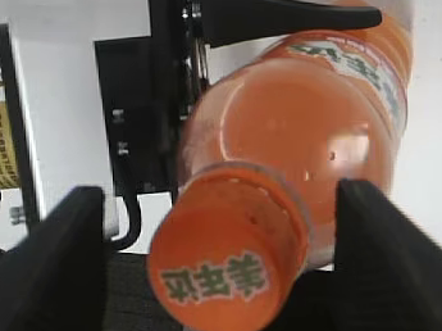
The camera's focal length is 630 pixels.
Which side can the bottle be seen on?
right
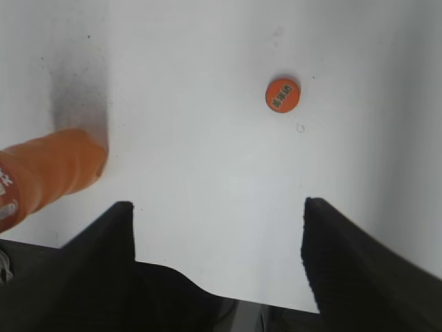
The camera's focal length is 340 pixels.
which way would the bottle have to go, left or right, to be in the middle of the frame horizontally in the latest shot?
right
